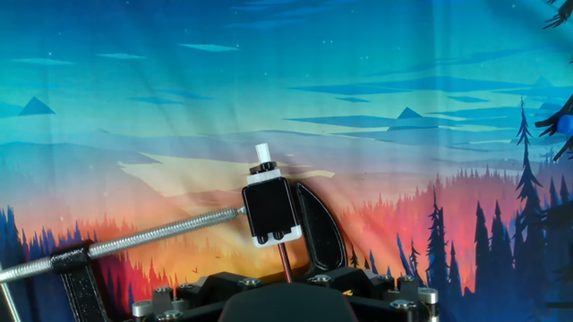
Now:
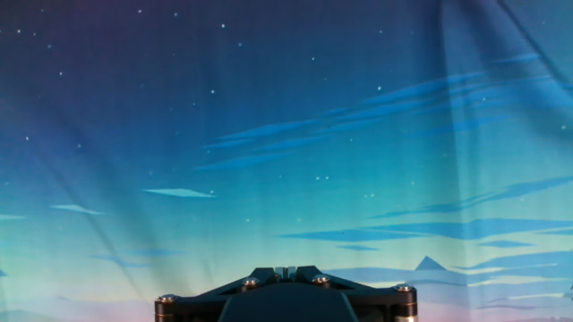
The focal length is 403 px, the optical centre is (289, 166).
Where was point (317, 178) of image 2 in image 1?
[323, 41]
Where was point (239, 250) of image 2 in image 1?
[257, 98]
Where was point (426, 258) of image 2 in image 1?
[406, 108]
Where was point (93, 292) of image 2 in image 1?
[131, 128]
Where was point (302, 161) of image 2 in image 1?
[311, 27]
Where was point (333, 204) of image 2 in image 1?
[335, 63]
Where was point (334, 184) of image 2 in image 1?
[336, 47]
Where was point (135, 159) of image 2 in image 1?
[174, 18]
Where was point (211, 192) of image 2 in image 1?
[237, 46]
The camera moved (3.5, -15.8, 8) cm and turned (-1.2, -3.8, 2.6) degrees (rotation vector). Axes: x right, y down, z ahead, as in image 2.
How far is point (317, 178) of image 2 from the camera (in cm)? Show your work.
Match in image 1: (323, 41)
Lens distortion: small
With the camera's turn undone = (323, 41) rotated by (1.2, 3.8, -2.6) degrees = (344, 29)
Parallax in y = 29 - 178 = -149 px
Pixels from centre = 29 - 166 = -137 px
Depth = (focal length * move down - pixels from centre * move ahead) / parallax = (403 * (-15.8) - (-137) * 8) / (-149) = (-6367.4 - (-1096)) / (-149) = -5271.4 / (-149) = 35.4 cm
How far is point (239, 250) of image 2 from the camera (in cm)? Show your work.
Match in image 1: (257, 98)
Lens distortion: small
With the camera's turn undone = (257, 98) rotated by (1.2, 3.8, -2.6) degrees = (280, 90)
Parallax in y = 90 - 250 = -160 px
Pixels from centre = 90 - 166 = -76 px
Depth = (focal length * move down - pixels from centre * move ahead) / parallax = (403 * (-15.8) - (-76) * 8) / (-160) = (-6367.4 - (-608)) / (-160) = -5759.4 / (-160) = 36.0 cm
